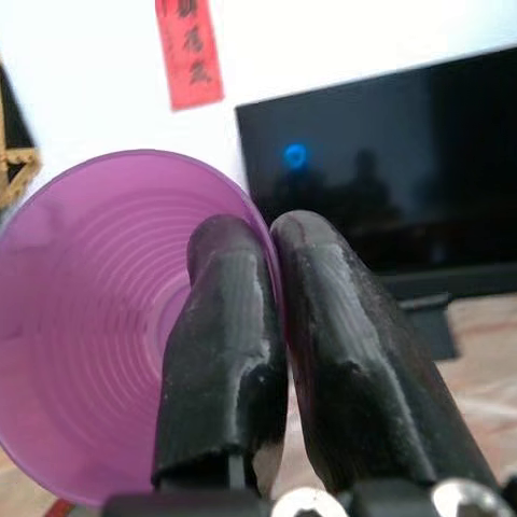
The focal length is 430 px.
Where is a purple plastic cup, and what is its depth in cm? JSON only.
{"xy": [84, 288], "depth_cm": 13.1}
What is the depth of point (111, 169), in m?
0.106
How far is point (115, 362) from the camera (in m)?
0.139
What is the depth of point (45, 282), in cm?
11.8
